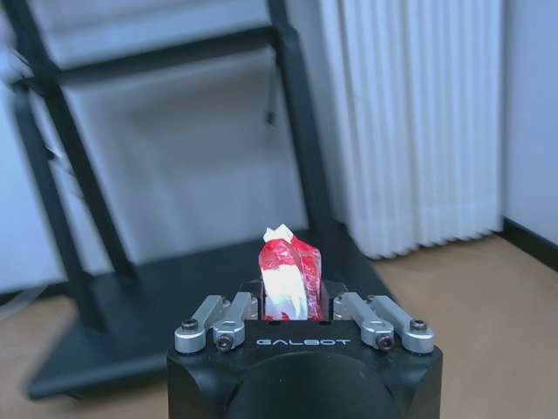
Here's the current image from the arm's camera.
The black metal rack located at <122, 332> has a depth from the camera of 70cm.
